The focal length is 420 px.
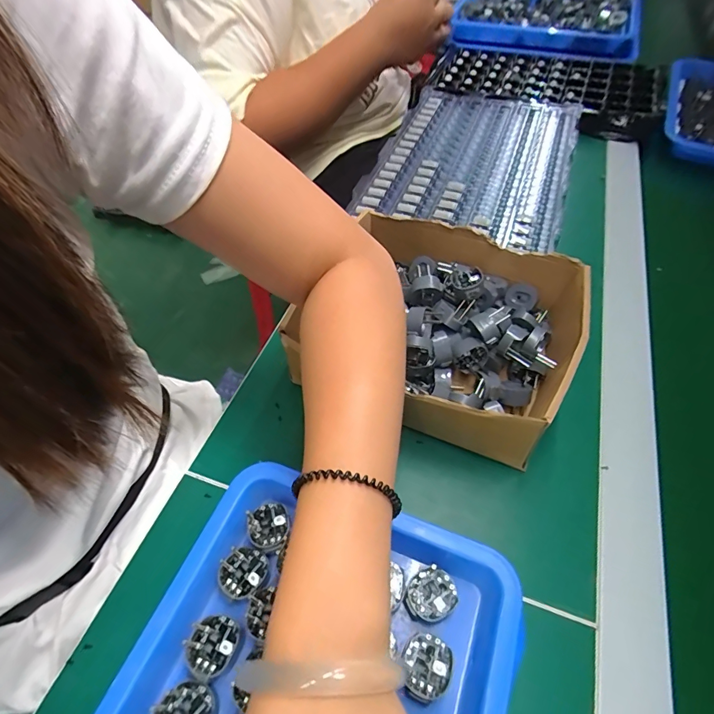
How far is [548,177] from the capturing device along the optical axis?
1.663 ft

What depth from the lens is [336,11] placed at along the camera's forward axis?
0.603 m

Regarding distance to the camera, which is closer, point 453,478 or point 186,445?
point 453,478

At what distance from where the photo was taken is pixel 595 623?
0.254m

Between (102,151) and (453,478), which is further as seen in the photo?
(453,478)

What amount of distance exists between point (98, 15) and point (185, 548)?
0.291 meters

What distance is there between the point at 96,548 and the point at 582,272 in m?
0.422

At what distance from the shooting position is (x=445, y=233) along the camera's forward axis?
15.22 inches

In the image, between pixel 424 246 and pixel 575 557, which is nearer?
pixel 575 557

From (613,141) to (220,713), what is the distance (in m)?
0.757

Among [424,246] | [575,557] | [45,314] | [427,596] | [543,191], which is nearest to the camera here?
[45,314]

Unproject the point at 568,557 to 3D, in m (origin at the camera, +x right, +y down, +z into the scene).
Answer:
(0.143, 0.135, 0.281)

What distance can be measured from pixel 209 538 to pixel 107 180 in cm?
19.4

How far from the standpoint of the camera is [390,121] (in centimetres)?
78.7

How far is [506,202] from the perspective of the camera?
471 millimetres

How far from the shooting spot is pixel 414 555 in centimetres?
24.5

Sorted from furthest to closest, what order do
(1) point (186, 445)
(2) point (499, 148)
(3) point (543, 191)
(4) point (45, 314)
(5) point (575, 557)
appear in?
(2) point (499, 148)
(3) point (543, 191)
(1) point (186, 445)
(5) point (575, 557)
(4) point (45, 314)

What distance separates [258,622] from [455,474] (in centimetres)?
16.9

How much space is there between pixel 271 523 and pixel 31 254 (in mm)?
189

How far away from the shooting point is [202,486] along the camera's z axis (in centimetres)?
31.5

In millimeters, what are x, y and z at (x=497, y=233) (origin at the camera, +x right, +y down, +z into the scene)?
(152, -133, 448)

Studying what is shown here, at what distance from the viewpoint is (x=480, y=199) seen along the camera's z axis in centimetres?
48.2

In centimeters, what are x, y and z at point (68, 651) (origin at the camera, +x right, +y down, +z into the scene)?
(-19.8, 20.2, 28.5)
